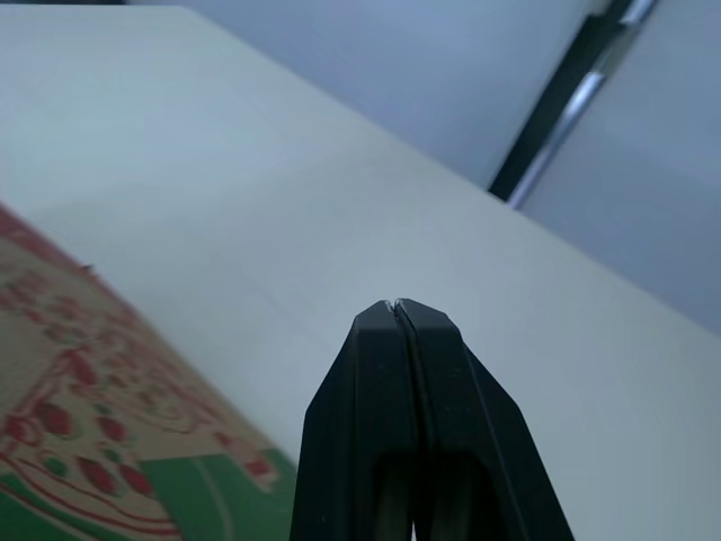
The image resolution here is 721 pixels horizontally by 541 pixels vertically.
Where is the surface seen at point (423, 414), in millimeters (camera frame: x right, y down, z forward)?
(9, 20, 62)

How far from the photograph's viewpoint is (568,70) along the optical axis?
0.659 metres

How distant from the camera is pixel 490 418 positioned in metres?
0.063

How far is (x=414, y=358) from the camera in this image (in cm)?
7.0

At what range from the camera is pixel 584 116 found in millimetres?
681

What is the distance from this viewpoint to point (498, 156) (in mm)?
779

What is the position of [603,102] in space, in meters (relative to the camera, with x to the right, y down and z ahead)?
(0.363, -0.258, 0.656)

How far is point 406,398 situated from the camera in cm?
6.3

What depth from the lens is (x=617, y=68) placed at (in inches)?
24.59

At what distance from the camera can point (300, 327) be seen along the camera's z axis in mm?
362

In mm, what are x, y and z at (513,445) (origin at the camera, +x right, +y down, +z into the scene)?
(21, 24, 61)

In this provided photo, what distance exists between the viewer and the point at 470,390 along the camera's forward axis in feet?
0.212
